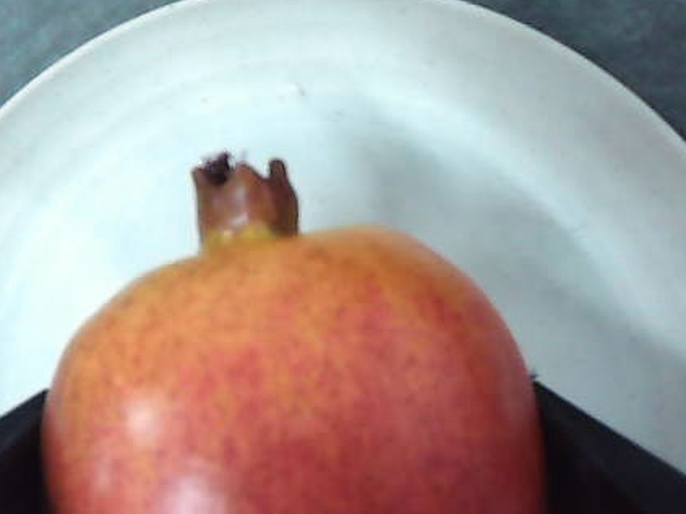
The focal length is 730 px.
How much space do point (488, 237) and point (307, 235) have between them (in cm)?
8.7

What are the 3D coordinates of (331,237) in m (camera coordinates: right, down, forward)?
(-0.002, -0.003, 0.097)

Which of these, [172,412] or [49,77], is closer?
[172,412]

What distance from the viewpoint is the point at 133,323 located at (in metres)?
0.089

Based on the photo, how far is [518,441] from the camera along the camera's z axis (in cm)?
9.3

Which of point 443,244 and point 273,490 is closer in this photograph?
point 273,490

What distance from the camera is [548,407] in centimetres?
10.8

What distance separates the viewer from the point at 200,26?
0.554ft

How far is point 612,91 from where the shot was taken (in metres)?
0.152

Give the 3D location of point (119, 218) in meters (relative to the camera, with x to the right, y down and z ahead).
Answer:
(-0.058, -0.010, 0.186)

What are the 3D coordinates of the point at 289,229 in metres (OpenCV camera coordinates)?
(-0.007, -0.004, 0.099)

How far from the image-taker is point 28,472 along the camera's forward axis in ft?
0.309

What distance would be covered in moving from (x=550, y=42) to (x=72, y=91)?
109mm

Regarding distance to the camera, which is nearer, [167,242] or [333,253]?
[333,253]

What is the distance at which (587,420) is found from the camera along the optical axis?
0.103m

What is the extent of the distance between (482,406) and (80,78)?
0.421 ft

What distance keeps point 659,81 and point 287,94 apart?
0.086m

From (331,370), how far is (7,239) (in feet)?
0.418

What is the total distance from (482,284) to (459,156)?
0.031 meters

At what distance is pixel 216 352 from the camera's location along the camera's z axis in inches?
3.29

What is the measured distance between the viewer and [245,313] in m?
0.086
